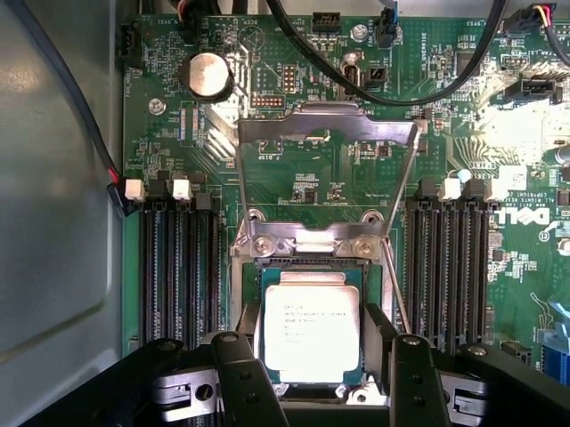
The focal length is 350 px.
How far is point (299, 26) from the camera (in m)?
0.164
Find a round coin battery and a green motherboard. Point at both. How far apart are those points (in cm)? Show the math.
Round coin battery: at (207, 75), depth ≈ 16.0 cm
Green motherboard: at (294, 187), depth ≈ 16.5 cm
Gap across the image ≈ 6.5 cm
Depth gap = 16.5 - 16.0 = 0.5 cm
Straight-line distance = √(gap across the image² + depth gap²) = √(6.5² + 0.5²) = 6.5 cm
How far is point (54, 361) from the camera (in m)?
0.122
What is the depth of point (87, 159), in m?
0.140
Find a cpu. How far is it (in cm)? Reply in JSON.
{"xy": [312, 332], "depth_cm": 13.8}
